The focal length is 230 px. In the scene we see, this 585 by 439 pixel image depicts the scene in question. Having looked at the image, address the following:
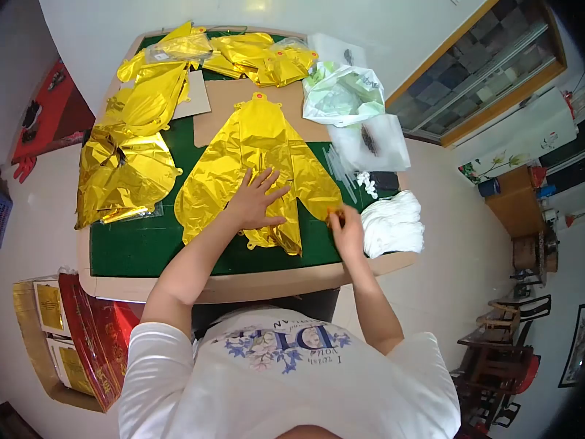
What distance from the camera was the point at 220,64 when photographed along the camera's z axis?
56.5 cm

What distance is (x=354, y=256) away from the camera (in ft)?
1.485

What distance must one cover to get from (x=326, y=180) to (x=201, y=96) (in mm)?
396

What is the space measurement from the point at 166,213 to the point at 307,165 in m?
0.363

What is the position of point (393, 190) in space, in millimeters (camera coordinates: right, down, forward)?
(314, -89, 641)

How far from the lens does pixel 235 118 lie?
0.528 meters

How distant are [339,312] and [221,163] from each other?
0.563 meters

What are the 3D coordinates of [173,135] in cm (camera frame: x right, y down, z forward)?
(-29.3, -20.9, 47.2)

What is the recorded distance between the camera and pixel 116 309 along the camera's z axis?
559 millimetres

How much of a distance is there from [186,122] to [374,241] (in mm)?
548

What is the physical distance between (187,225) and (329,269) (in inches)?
13.28

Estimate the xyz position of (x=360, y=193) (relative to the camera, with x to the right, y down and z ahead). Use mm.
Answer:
(188, -70, 596)

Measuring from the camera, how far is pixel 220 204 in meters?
0.474

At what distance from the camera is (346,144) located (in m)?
0.609

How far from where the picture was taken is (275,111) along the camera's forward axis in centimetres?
55.9

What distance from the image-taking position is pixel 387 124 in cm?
66.4

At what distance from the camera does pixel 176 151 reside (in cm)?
46.4

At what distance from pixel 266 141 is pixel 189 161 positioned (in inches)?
7.65
